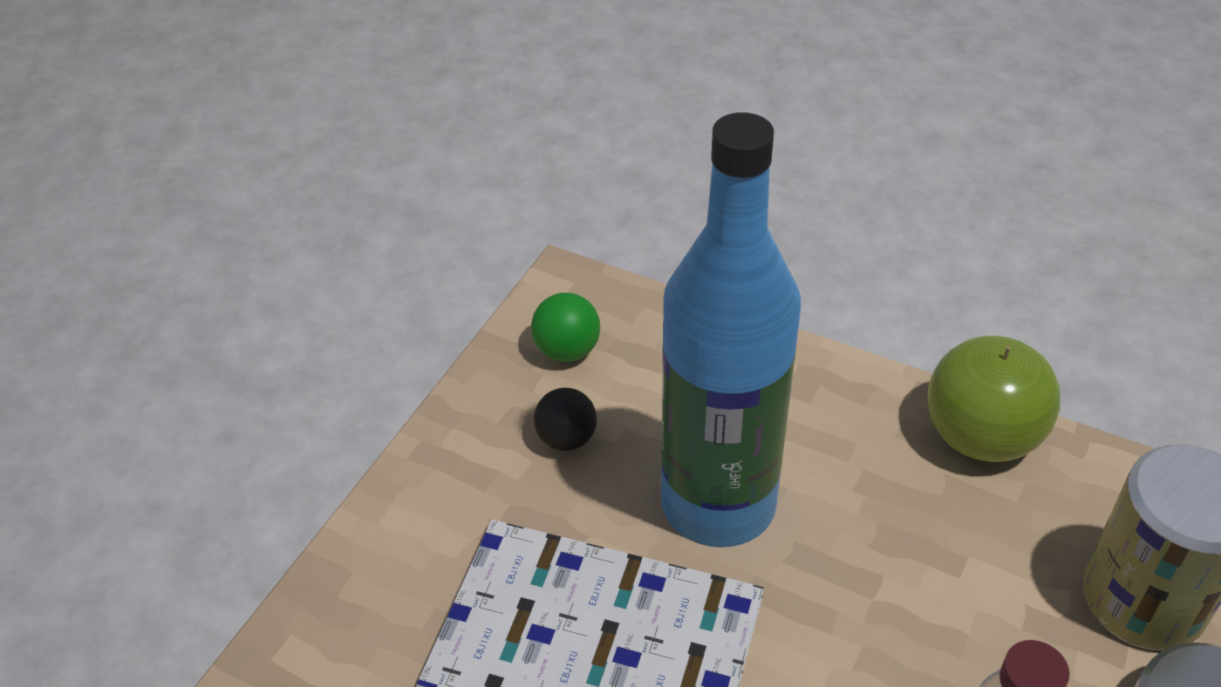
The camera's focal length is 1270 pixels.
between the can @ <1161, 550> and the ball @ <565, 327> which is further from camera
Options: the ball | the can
the ball
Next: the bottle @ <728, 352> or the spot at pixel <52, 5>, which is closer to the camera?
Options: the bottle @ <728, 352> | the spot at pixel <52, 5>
the bottle @ <728, 352>
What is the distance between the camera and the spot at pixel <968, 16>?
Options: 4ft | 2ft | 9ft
9ft
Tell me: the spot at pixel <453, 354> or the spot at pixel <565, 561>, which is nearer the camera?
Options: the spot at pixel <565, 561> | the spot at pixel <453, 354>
the spot at pixel <565, 561>
